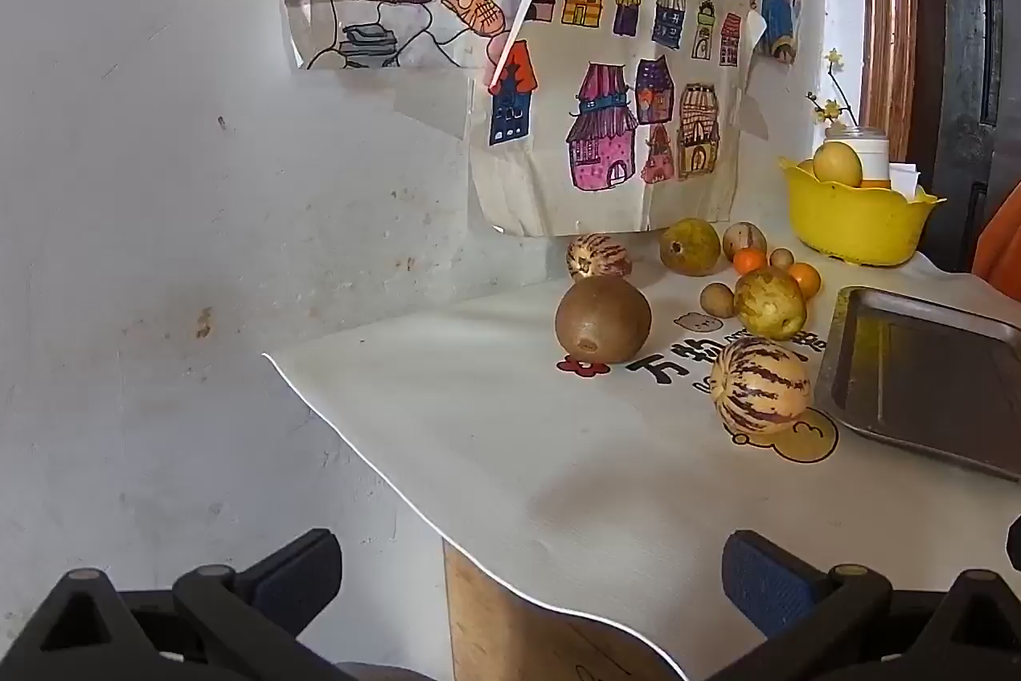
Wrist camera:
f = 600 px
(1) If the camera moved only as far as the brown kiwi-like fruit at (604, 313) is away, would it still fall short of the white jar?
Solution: Yes
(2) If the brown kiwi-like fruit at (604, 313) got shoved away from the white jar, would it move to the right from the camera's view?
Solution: No
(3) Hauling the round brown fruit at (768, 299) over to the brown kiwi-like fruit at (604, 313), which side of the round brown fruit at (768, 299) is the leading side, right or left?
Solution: Left
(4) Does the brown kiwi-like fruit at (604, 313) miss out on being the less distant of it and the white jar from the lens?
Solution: No
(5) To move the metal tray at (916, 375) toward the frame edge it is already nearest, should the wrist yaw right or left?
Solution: Left
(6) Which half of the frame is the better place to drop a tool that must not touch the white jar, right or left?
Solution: Left
